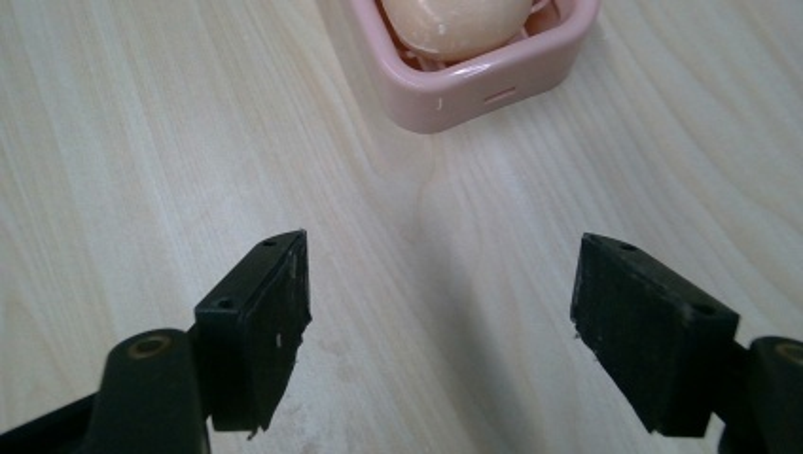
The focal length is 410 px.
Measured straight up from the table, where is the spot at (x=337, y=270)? It's 0.0 centimeters up.
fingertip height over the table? I'd estimate 5.3 centimeters.
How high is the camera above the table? It's 16.5 centimeters up.
